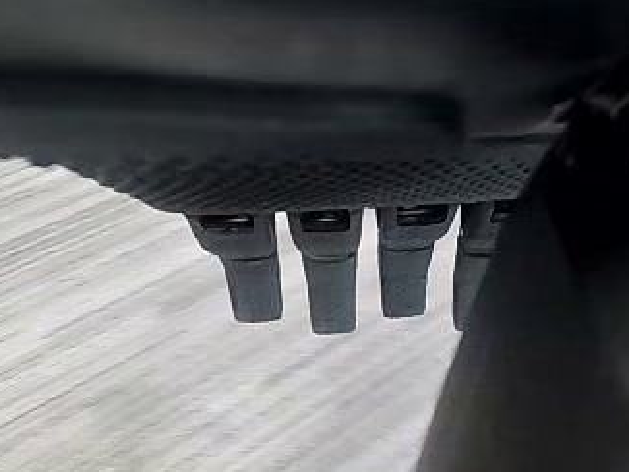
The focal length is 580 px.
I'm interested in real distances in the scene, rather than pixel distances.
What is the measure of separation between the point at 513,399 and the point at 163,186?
0.06 metres

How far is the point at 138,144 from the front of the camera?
0.236 ft

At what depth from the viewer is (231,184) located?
85mm

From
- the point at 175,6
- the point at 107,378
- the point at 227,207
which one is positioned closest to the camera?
the point at 175,6

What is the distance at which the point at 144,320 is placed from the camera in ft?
1.93

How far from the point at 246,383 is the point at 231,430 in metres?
0.05

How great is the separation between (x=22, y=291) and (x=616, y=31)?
0.61 metres

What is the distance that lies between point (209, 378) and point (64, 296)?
0.524ft

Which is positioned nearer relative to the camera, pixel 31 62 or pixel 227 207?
pixel 31 62

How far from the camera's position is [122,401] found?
1.849ft

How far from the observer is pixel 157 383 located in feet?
1.88

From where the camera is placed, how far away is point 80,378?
565 mm

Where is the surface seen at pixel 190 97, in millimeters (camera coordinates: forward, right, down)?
(64, -13, -15)

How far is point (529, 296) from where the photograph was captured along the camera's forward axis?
0.193 ft

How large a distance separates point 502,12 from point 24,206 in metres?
0.63

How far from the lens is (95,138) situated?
0.07m

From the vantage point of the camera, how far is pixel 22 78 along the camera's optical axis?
0.06 meters

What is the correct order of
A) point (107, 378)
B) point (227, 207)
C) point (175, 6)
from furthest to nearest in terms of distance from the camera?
1. point (107, 378)
2. point (227, 207)
3. point (175, 6)

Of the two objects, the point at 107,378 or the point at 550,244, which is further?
the point at 107,378

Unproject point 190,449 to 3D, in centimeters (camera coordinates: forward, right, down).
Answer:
(56.0, -11.8, 20.4)

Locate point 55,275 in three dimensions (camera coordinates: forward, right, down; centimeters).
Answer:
(58.9, -25.0, 4.0)

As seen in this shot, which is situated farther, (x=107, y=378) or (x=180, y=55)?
(x=107, y=378)
